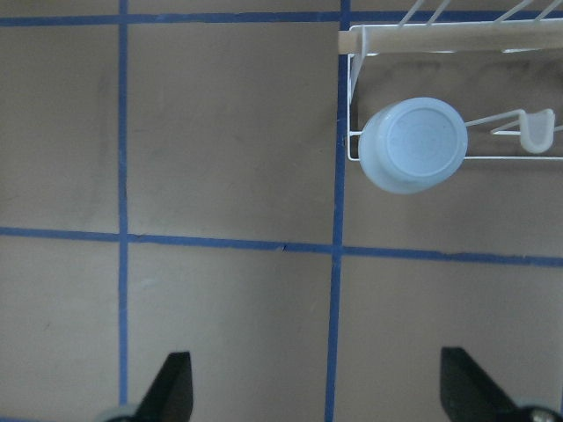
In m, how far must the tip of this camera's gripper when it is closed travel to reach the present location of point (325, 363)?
0.304

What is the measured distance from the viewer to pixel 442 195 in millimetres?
413

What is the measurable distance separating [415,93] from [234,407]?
1.287ft

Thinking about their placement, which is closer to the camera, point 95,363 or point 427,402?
point 427,402

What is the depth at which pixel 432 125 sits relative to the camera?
0.847 feet

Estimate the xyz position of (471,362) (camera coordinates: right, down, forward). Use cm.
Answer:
(6.0, 5.0, 13.1)

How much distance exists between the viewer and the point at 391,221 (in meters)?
0.422

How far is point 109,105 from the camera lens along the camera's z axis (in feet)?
1.475

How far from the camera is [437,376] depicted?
1.404 feet

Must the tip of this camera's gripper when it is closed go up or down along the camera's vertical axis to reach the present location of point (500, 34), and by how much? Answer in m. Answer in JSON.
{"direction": "up", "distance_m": 0.160}

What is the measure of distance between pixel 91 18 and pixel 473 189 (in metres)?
0.447

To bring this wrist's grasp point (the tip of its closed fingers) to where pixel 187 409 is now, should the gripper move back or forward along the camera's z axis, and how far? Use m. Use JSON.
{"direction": "back", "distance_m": 0.020}

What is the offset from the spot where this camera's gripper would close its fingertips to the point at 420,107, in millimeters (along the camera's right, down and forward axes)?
(74, -124, 98)

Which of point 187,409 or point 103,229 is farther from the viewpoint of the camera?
point 103,229

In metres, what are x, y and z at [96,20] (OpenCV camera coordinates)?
(-0.209, -0.207, 0.445)

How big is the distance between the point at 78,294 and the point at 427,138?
0.418m

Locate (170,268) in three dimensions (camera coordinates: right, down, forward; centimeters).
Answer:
(-13.0, 6.7, 45.5)

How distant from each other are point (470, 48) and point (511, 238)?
240mm

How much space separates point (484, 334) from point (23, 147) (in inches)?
21.53

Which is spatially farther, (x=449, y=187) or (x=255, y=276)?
(x=255, y=276)

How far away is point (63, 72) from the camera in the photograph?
0.453m

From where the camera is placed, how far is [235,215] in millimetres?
441

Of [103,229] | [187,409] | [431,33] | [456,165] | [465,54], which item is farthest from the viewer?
[103,229]

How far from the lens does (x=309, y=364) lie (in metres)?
0.444

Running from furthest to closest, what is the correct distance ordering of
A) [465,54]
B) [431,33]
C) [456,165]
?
[465,54]
[456,165]
[431,33]

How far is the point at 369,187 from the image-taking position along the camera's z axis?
422 millimetres

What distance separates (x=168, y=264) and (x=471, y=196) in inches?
12.98
